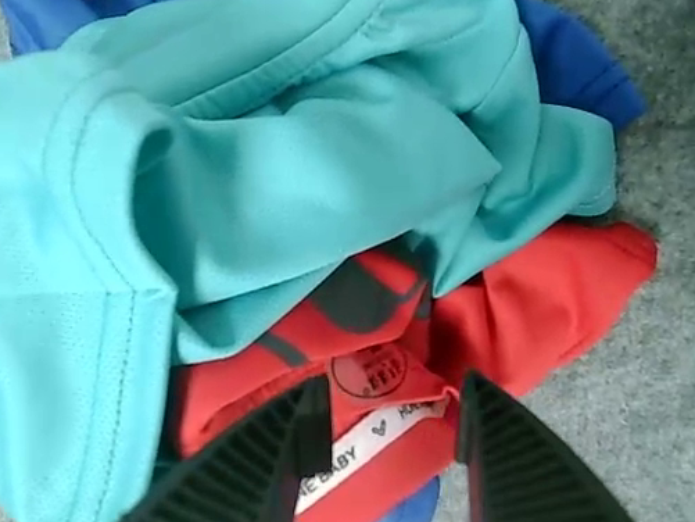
- distance camera the red shirt located at (537, 300)
[1] 21 centimeters
[2] 39 centimeters
- [1] 21 centimeters
- which one is more distant the teal shirt located at (275, 133) or the spot at pixel (622, 181)
[1] the spot at pixel (622, 181)
[2] the teal shirt located at (275, 133)
- [1] the spot at pixel (622, 181)
- how far away is the spot at pixel (121, 506) from the camera in this shot
[1] 62 centimeters
[2] 14 centimeters
[3] 29 centimeters
[4] 7 centimeters
- [2] 14 centimeters
- From the camera's point of view, which is nearer: the spot at pixel (185, 218) or the spot at pixel (311, 60)?
[1] the spot at pixel (311, 60)
[2] the spot at pixel (185, 218)
- [2] the spot at pixel (185, 218)
- Roughly how far is the red shirt located at (537, 300) from the teal shirt located at (275, 133) in the actual scene?
[1] 11 centimeters
[2] 22 centimeters
- [1] 11 centimeters
- From the camera, how far is the spot at pixel (9, 152)?
[1] 12 centimeters
[2] 7 centimeters
- [1] 12 centimeters
- Straight-line distance, the spot at pixel (622, 181) to the spot at pixel (11, 496)?
[1] 11 centimeters
[2] 21 centimeters
- [2] 21 centimeters
